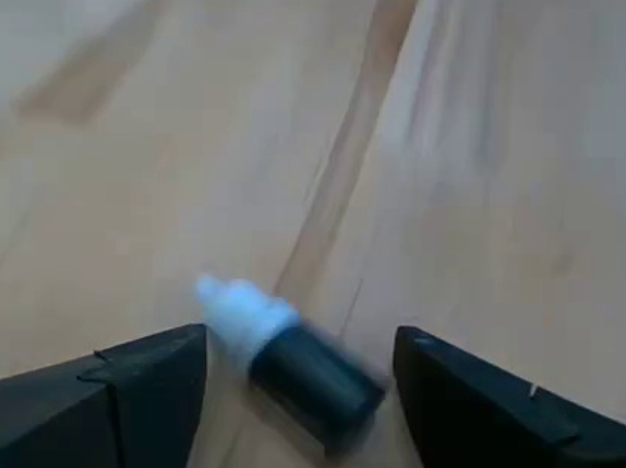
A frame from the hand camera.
Tell me: right or left, which direction moves the gripper toward the white cap @ (246, 315)?

Left

what move in the camera's directions, left/right, up/down and forward/back, gets the bottle @ (290, 359) to where the white cap @ (246, 315) is? (Unit: centimetres)

0.9 centimetres to the left, 0.8 centimetres up, 1.0 centimetres forward

